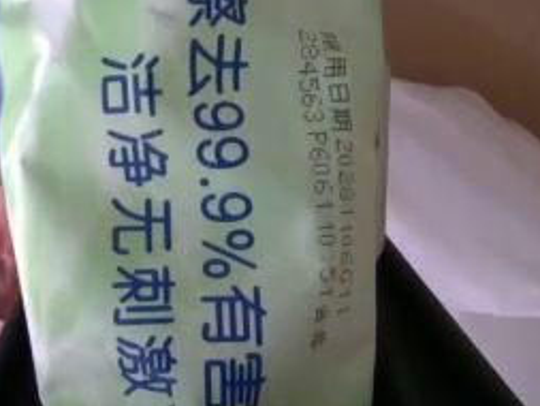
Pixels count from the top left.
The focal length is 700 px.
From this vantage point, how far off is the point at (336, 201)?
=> 7.6 centimeters.
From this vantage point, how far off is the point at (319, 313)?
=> 7.5 centimeters.
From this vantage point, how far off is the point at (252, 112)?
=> 7.2 centimeters.
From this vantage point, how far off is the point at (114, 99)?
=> 6.8 centimeters.
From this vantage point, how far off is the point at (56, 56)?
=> 6.9 centimeters.
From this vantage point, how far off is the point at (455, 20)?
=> 46.8 centimeters.
